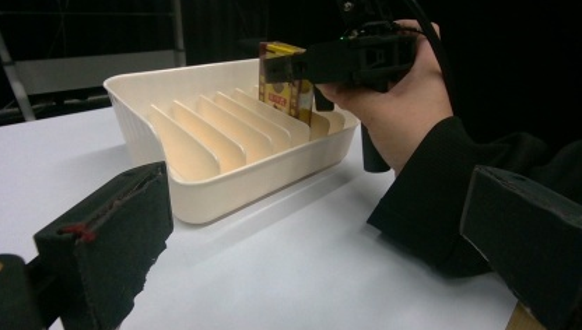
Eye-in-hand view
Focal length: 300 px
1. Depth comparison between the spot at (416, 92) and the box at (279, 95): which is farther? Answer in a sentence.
Ranking the spot at (416, 92) and the box at (279, 95) by depth, the farther comes out as the box at (279, 95).
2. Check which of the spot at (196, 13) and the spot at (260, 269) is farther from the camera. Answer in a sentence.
Comparing the spot at (260, 269) and the spot at (196, 13), the more distant object is the spot at (196, 13).
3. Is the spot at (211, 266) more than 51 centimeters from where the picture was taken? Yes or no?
No.
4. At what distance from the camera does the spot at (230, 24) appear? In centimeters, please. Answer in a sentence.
In camera coordinates, the spot at (230, 24) has a depth of 237.1 centimeters.
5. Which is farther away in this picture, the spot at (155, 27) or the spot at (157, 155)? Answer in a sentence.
For the spot at (155, 27) versus the spot at (157, 155), the deeper object is the spot at (155, 27).
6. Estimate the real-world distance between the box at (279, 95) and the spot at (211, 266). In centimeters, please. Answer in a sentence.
The straight-line distance between the box at (279, 95) and the spot at (211, 266) is 18.1 centimeters.
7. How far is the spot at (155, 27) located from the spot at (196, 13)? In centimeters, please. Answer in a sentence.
Measured in 3D, the distance from the spot at (155, 27) to the spot at (196, 13) is 49.5 centimeters.
